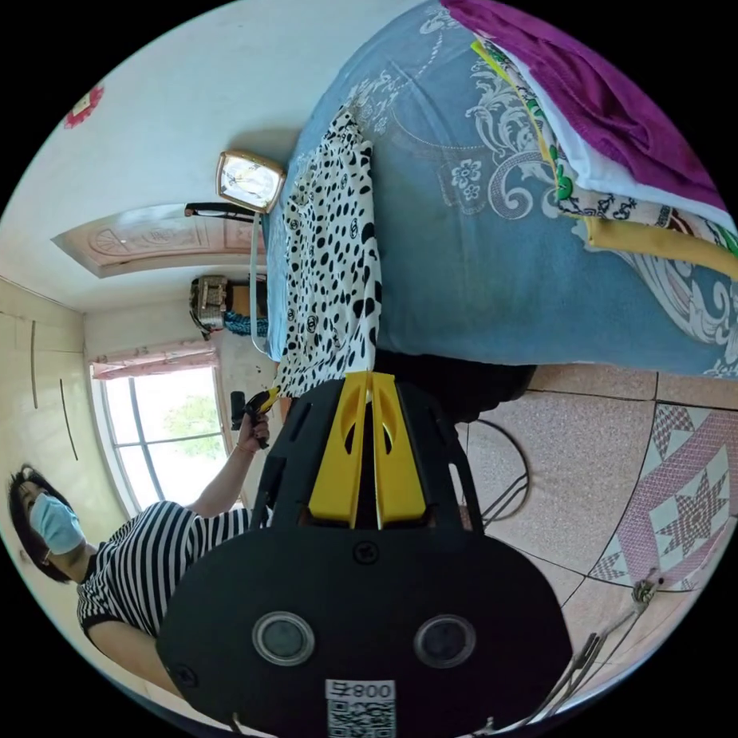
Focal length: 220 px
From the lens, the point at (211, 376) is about 3.1 metres away.
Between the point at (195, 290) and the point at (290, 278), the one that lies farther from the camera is the point at (195, 290).
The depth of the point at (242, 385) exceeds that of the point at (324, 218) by 2.7 metres.
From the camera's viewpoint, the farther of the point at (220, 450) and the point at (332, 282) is the point at (220, 450).
